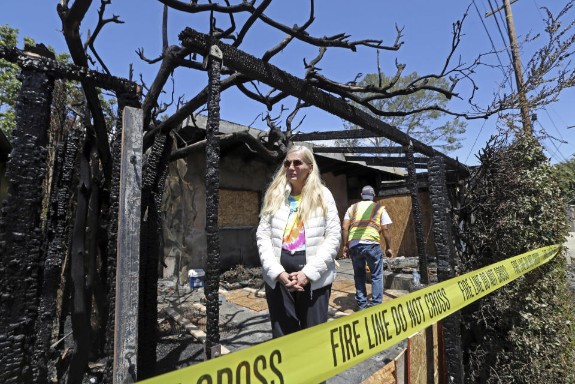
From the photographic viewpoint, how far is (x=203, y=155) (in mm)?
7562

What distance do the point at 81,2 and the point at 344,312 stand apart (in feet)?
16.2

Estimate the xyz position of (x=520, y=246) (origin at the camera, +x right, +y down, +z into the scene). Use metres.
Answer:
(2.91, 0.68, 3.21)

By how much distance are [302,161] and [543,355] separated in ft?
12.6

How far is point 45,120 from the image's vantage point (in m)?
1.76

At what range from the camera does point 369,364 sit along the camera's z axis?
2.56 meters

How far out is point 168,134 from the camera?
2.90 metres

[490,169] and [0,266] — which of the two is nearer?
[0,266]

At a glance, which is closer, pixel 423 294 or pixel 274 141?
pixel 423 294

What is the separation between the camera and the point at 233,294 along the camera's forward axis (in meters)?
5.83

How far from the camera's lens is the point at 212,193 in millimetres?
2152

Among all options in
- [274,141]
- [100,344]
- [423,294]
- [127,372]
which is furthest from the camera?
[274,141]

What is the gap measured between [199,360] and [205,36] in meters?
3.33

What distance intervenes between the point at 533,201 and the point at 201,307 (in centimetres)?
536

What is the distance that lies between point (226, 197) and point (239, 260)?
2.04 meters

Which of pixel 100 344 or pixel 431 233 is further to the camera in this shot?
pixel 431 233

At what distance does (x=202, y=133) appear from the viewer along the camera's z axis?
7176mm

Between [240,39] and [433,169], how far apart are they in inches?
114

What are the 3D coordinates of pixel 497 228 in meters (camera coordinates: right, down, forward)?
(2.66, 0.47, 3.25)

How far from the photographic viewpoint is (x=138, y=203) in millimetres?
1714

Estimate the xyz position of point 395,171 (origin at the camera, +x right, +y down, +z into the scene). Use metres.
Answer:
(4.99, -0.93, 11.82)

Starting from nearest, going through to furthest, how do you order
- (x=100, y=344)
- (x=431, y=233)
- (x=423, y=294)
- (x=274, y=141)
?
(x=423, y=294)
(x=100, y=344)
(x=274, y=141)
(x=431, y=233)

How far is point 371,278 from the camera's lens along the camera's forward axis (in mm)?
3969
